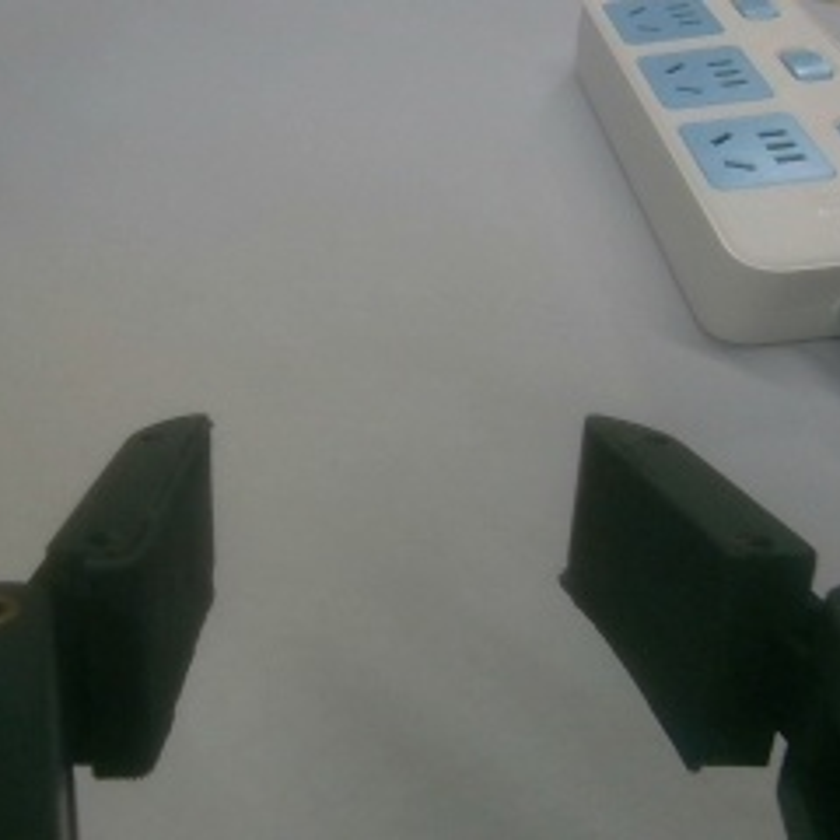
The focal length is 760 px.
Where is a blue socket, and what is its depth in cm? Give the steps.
Position in the image: (722, 78)
Opposite edges: (647, 83), (759, 72)
Size in pixels = √((759 - 647)² + (83 - 72)²) = 113 px
Real size ≈ 3.5 cm
Depth = focal length · real size / size in pixels = 760 · 3.5 / 113 = 23.5 cm
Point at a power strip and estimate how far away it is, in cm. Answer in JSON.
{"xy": [782, 159], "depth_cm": 21.3}
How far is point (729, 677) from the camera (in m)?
0.072
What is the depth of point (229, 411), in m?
0.218
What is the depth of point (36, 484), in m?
0.209
